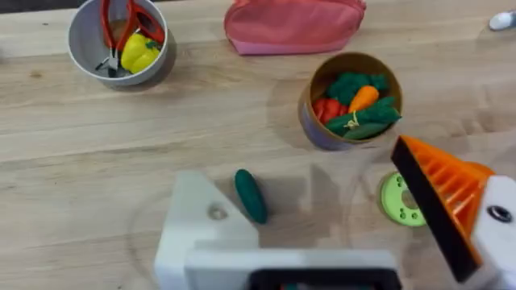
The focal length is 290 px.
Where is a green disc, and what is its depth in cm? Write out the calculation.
Location: (407, 216)
Edge pixels: (384, 178), (410, 226)
Span in the image = √((410 − 384)² + (226 − 178)²) = 55 px
Real span ≈ 8.6 cm
Depth = focal length × real span ÷ span in the image = 290 × 8.6 ÷ 55 = 45.3 cm
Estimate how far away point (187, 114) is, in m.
0.531
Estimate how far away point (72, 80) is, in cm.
54.0
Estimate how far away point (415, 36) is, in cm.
61.5
